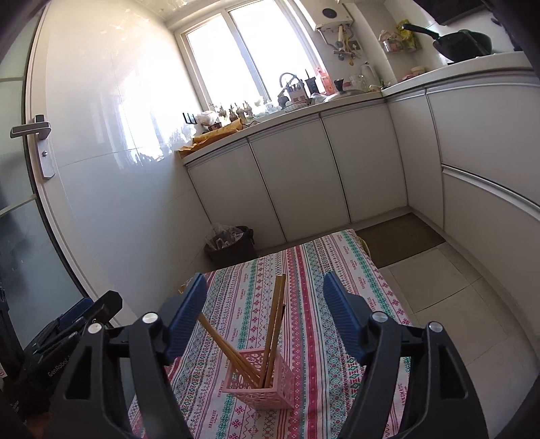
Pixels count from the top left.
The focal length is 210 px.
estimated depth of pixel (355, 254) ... 52 cm.
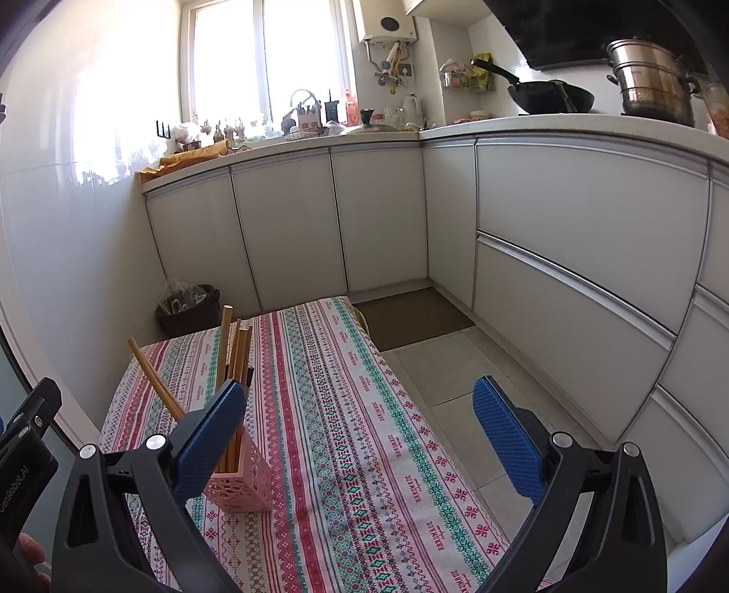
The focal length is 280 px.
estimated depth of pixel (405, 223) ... 122 cm.
